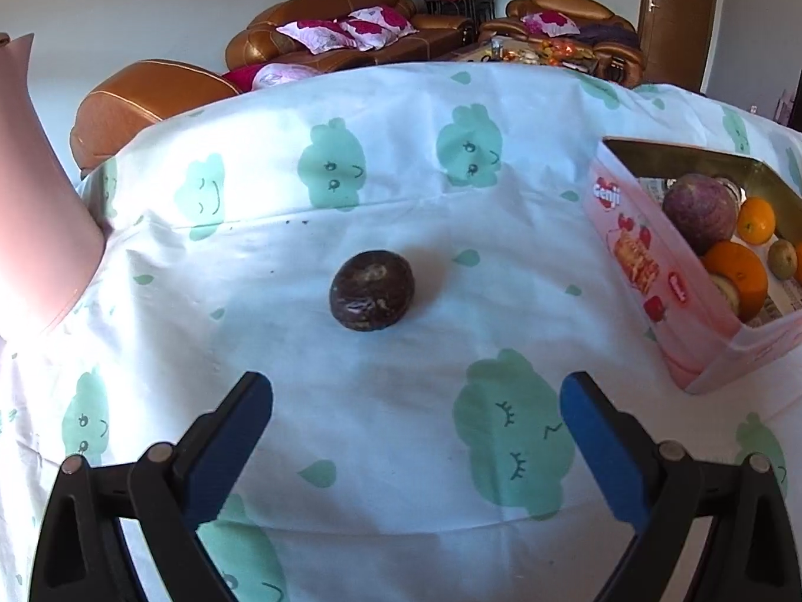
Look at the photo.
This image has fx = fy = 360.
**Question:** Please work out how wide the round dark brown fruit near (372, 290) is. Round it.
**Answer:** Roughly 0.04 m.

**Question:** Tell me the distance from the viewpoint to the round dark brown fruit near (372, 290). Round it.
**Answer:** Estimated at 0.15 m.

**Question:** If you stretched a string from the large purple-red fruit near (700, 213) straight to the pink tin box near (638, 260), how long would it be? Round it.
**Answer:** Around 0.05 m.

